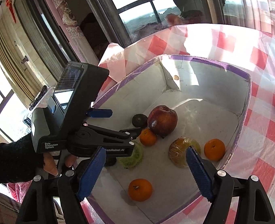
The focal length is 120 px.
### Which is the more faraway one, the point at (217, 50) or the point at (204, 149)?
the point at (217, 50)

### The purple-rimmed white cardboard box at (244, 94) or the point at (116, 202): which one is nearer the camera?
the purple-rimmed white cardboard box at (244, 94)

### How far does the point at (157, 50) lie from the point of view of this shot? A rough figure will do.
~34 cm

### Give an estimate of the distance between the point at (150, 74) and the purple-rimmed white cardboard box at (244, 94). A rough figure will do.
~24 cm

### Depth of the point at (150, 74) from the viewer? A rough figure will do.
~32 cm

